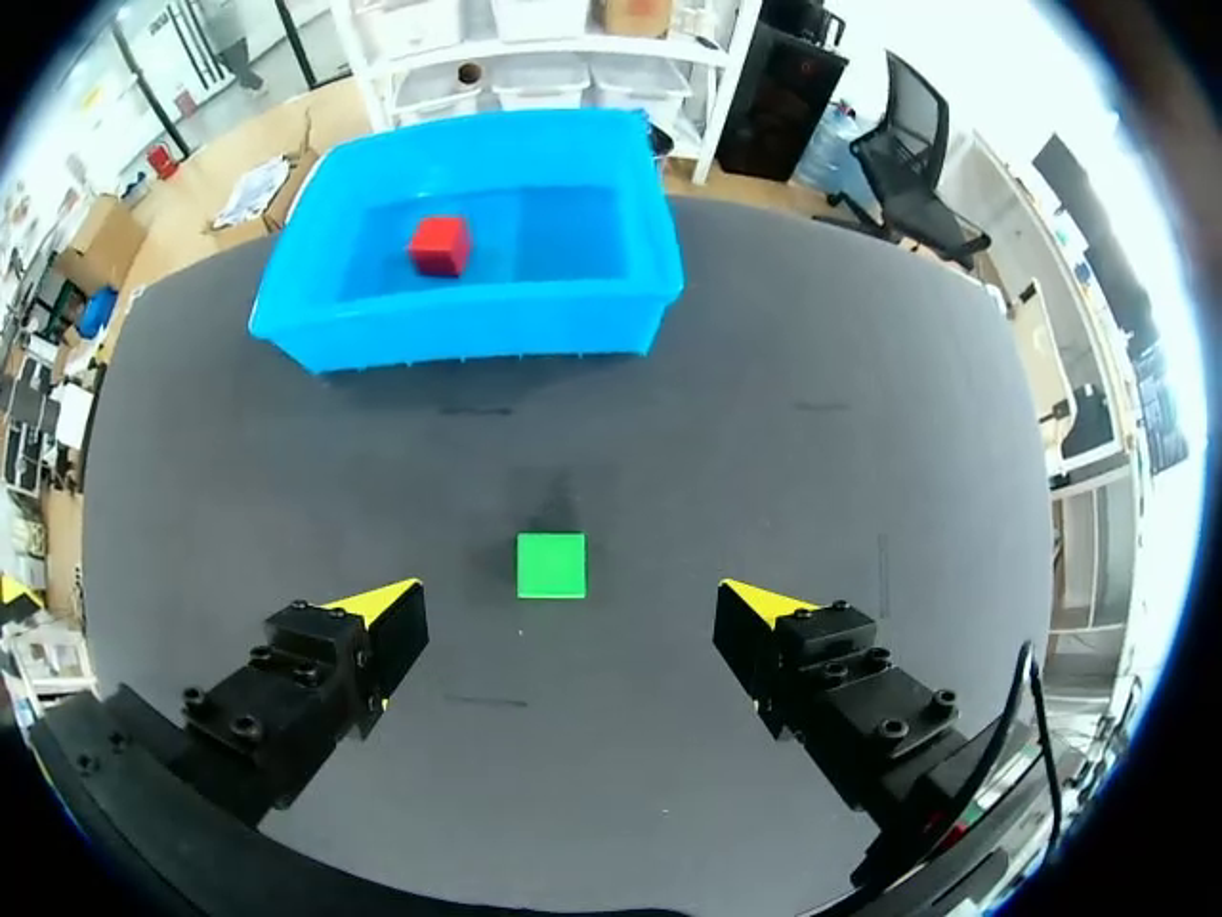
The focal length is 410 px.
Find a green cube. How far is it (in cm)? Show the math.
Position in the image: (548, 558)
Edge pixels: (518, 566), (585, 566)
Apparent span = 585 - 518 = 67 px
Physical span ≈ 2.9 cm
Depth = focal length * physical span / apparent span = 410 * 2.9 / 67 = 17.7 cm
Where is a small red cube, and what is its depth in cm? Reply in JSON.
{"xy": [440, 249], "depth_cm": 20.8}
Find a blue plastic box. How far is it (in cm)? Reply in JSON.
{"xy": [575, 268], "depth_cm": 24.0}
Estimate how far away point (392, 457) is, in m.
0.206
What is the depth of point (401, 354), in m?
0.206
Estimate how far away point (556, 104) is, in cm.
91.3
